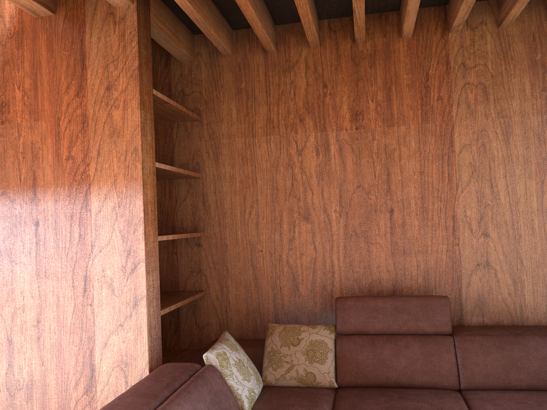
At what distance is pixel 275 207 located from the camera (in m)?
3.01

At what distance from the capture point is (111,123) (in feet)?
7.56

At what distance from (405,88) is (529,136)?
77 centimetres

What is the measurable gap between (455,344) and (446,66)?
161 cm

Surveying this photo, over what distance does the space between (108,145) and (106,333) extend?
0.91 meters

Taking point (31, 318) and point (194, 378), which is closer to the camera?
point (194, 378)

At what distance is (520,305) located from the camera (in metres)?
2.74

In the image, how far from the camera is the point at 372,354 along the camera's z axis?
2.56 metres

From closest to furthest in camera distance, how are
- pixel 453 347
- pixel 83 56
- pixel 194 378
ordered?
1. pixel 194 378
2. pixel 83 56
3. pixel 453 347

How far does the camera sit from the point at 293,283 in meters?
2.98

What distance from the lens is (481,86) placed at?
2801 millimetres

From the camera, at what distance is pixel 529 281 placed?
273 centimetres

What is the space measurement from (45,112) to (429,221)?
2.19 m

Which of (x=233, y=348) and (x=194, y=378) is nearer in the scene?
(x=194, y=378)

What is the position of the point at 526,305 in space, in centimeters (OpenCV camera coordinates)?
(141, 56, 273)

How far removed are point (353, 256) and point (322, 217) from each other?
1.00ft

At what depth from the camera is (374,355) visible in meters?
2.55

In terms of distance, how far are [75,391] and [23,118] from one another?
139 centimetres

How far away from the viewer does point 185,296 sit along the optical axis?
2.87 meters

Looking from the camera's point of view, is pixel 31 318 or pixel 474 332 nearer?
pixel 31 318

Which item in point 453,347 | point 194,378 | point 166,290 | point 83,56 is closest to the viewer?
point 194,378

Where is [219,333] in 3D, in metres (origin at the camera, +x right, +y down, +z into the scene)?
(-0.40, 0.81, 3.06)

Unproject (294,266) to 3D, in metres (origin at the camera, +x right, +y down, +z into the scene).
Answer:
(0.08, 0.37, 2.98)
